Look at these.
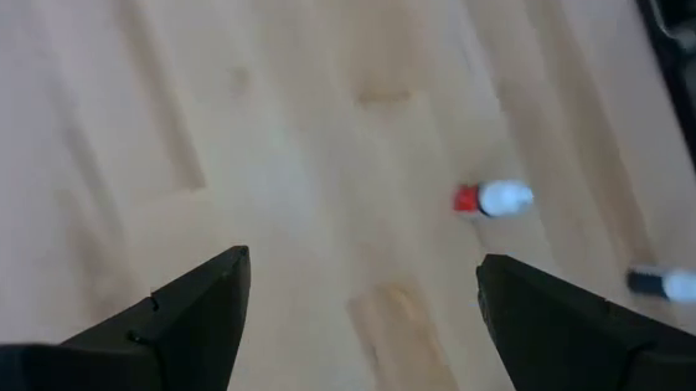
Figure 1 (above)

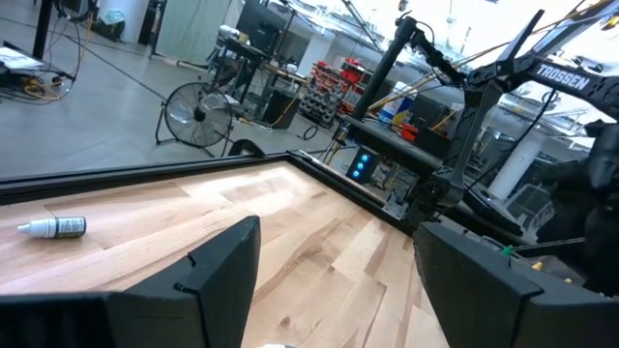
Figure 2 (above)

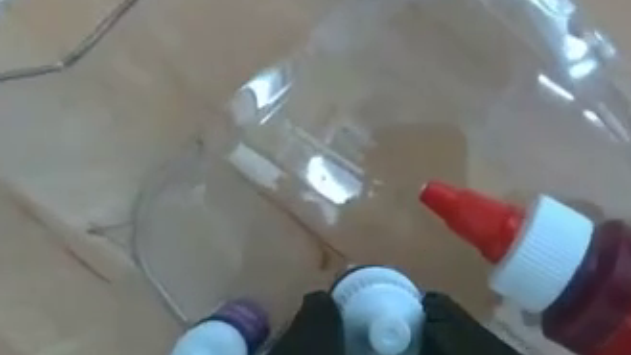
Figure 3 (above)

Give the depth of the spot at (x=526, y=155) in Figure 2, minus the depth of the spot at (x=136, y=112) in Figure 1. 336.9 cm
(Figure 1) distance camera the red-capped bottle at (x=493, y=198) 20.2 cm
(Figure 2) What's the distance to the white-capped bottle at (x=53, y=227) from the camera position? 29.4 cm
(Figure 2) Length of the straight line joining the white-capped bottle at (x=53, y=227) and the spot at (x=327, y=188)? 57.6 cm
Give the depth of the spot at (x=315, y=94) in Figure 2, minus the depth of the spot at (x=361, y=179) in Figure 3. 408.7 cm
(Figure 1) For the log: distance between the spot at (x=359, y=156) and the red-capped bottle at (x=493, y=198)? 7.1 cm
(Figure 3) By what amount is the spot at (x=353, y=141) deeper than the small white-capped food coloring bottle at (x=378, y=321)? 8.7 cm
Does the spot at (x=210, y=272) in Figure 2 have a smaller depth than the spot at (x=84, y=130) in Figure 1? yes
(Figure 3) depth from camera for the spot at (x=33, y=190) 19.9 cm
